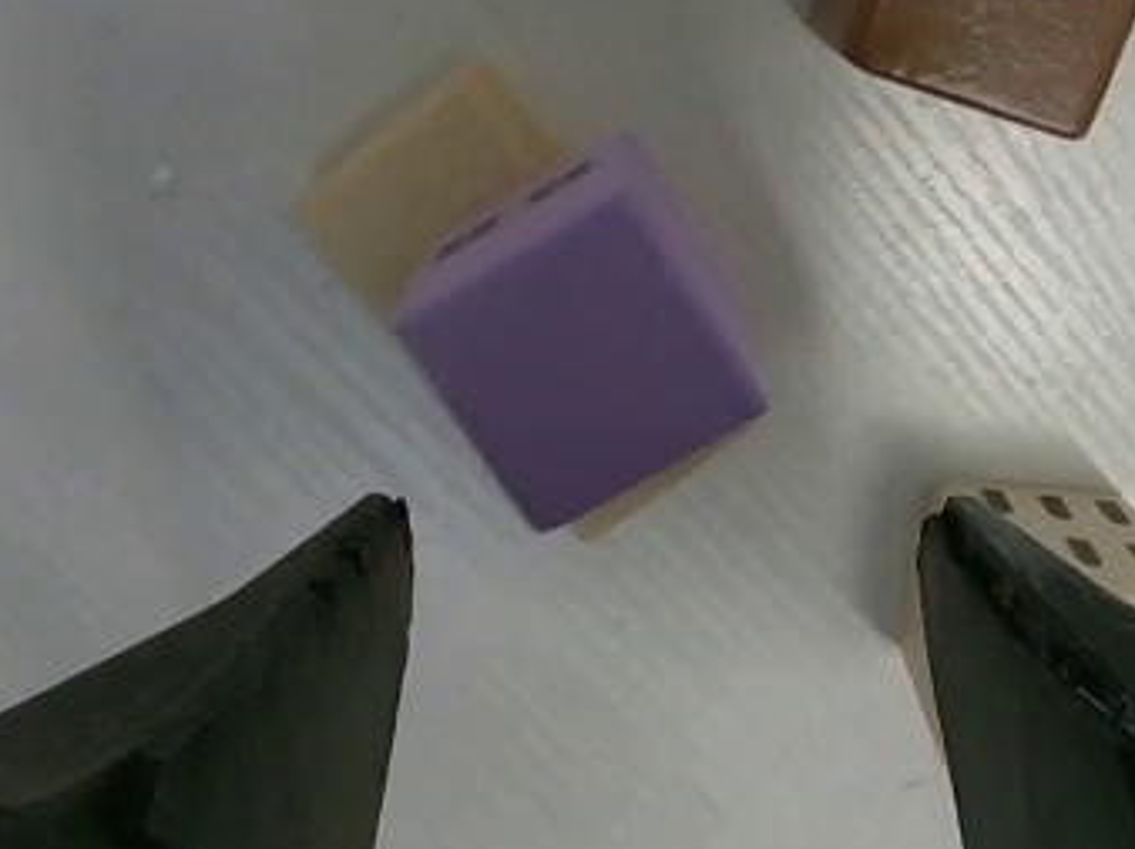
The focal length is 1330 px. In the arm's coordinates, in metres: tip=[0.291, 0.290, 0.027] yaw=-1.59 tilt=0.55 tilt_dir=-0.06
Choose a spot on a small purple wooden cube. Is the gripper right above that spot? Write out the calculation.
Small purple wooden cube: at (572, 323)
Going straight down, the gripper lands at: (658, 403)
Offset right in the picture ≈ -0.009 m
Offset up in the picture ≈ 0.025 m
Picture right, in the arm's axes = (cos(yaw), sin(yaw)) = (cos(-1.59), sin(-1.59)) = (-0.019, -1.000)
Picture up, in the arm's axes = (-sin(yaw), cos(yaw)) = (1.000, -0.019)
Move = offset right * picture right + offset up * picture up = -0.009 * (-0.019, -1.000) + 0.025 * (1.000, -0.019) = (0.025, 0.009) m
Goal = tip + move = (0.291, 0.290) + (0.025, 0.009) = (0.316, 0.299) m
Length of the move = sqrt(0.025^2 + 0.009^2) = 0.027 m
Lined up (within 0.02 m)? 0.027 >= 0.02, so no
